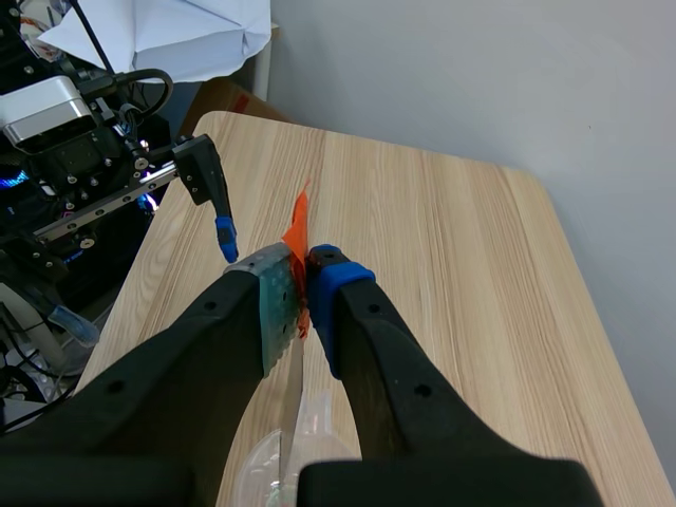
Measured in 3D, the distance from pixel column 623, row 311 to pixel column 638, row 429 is 0.372 metres.
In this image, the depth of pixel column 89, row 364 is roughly 0.393 metres.
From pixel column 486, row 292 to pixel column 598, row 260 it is 0.340 metres.
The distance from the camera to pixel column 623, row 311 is 0.764 metres.
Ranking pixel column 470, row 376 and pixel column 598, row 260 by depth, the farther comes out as pixel column 598, row 260.
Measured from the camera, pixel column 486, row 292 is 0.547 metres away.
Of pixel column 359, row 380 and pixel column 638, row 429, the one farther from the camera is pixel column 638, row 429.
